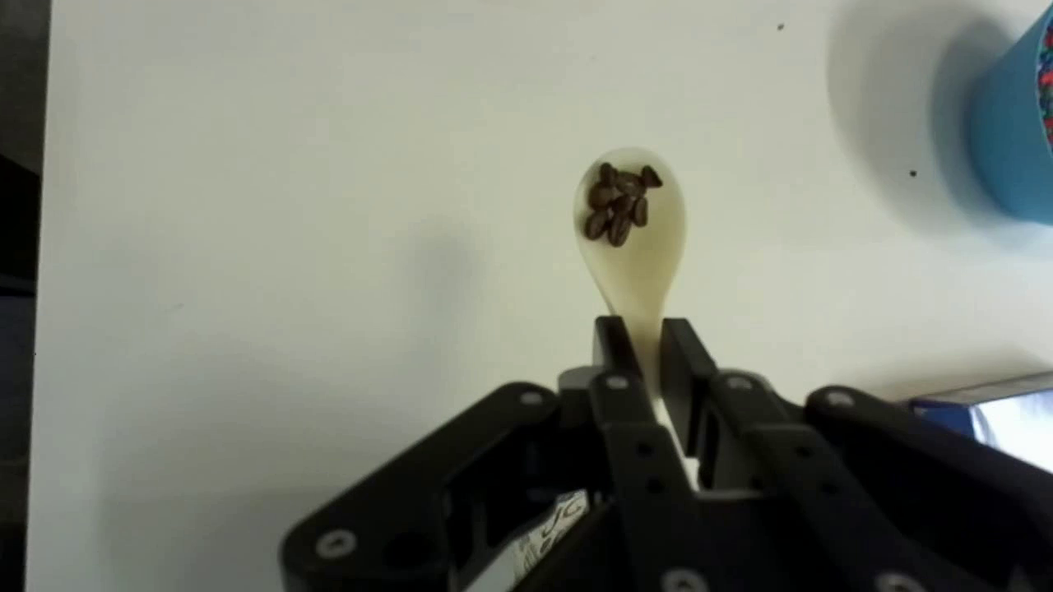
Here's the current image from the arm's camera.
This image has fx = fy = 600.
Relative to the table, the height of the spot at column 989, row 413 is 44 mm.
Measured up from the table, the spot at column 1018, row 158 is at 39 mm.
